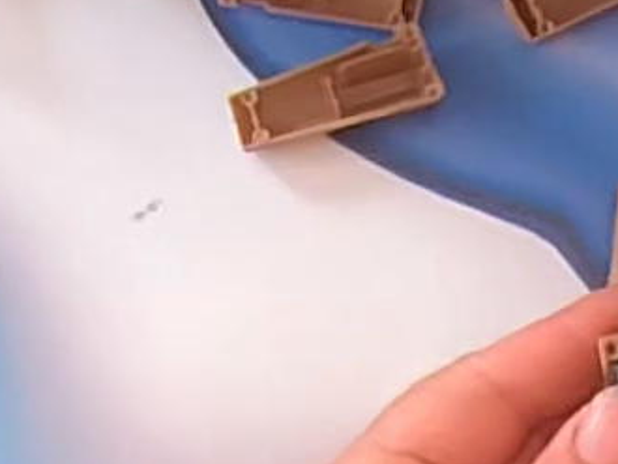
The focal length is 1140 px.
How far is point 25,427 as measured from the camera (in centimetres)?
26.7

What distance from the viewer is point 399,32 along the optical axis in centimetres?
28.0

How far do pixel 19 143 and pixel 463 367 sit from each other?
0.128 metres

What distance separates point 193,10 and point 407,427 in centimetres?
13.1

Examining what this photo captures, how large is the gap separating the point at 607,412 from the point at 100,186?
13.5cm

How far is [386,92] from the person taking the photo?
0.894 ft

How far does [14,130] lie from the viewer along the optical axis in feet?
0.934

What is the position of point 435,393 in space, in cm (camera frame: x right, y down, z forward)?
(2.4, 3.1, 21.7)

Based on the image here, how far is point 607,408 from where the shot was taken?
0.681 ft

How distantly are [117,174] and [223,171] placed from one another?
0.026 m

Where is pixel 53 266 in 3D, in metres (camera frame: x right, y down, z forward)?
(-0.060, 0.008, 0.275)

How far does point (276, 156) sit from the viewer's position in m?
0.279

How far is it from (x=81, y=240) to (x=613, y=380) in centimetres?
13.2

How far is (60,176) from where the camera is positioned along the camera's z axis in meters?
0.280

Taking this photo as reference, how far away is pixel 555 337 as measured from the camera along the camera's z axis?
0.715 feet

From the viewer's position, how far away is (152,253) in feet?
0.901

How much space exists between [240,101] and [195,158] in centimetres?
1.8

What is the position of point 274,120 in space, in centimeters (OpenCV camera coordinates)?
(-0.8, -2.7, 27.6)
